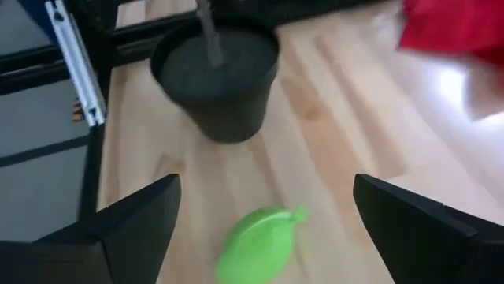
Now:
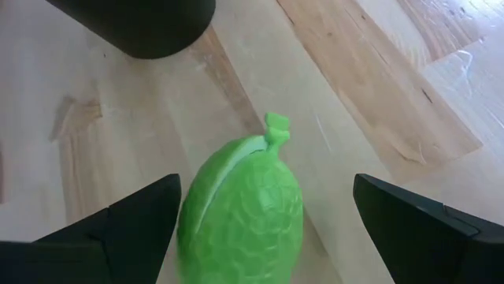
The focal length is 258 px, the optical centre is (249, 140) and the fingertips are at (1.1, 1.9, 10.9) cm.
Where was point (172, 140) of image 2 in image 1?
[228, 196]
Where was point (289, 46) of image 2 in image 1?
[304, 158]
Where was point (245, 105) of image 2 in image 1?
[274, 185]
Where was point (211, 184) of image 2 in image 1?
[252, 223]
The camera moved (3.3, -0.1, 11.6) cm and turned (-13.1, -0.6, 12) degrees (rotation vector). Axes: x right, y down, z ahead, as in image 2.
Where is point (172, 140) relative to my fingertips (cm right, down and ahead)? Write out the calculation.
Same point in image 1: (228, 196)
Lens distortion: small
Without the rotation = (228, 196) rotated by (13.1, 0.6, -12) degrees = (237, 139)
Disparity in x = 237 − 172 = 65 px
Pixels from centre = 237 − 249 = -12 px
Depth = (focal length × move right − pixels from centre × move ahead) ÷ disparity = (258 × 3.3 − (-12) × 11.6) ÷ 65 = (851.4 − (-139.2)) ÷ 65 = 990.6 ÷ 65 = 15.2 cm
Right of the camera = (x − centre x) × depth ÷ focal length = (172 − 249) × 15.2 ÷ 258 = -4.5 cm
Down from the camera = (y − centre y) × depth ÷ focal length = (140 − 140) × 15.2 ÷ 258 = 0.0 cm
From the fingertips = (right, down, depth) − fingertips = (-4.5, 0.0, 15.2) − (1.1, 1.9, 10.9) = (-5.6, -1.9, 4.3) cm
Between the fingers? no
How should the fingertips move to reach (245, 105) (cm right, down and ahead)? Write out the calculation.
Same point in image 1: (274, 185)
Lens distortion: small
Without the rotation = (274, 185) rotated by (13.1, 0.6, -12) degrees = (279, 120)
Disparity in x = 279 − 245 = 34 px
Pixels from centre = 279 − 249 = 30 px
Depth = (focal length × move right − pixels from centre × move ahead) ÷ disparity = (258 × 3.3 − 30 × 11.6) ÷ 34 = (851.4 − 348) ÷ 34 = 503.4 ÷ 34 = 14.8 cm
Right of the camera = (x − centre x) × depth ÷ focal length = (245 − 249) × 14.8 ÷ 258 = -0.2 cm
Down from the camera = (y − centre y) × depth ÷ focal length = (105 − 140) × 14.8 ÷ 258 = -2.0 cm
From the fingertips = (right, down, depth) − fingertips = (-0.2, -2.0, 14.8) − (1.1, 1.9, 10.9) = (-1.3, -3.9, 3.9) cm
Between the fingers? no
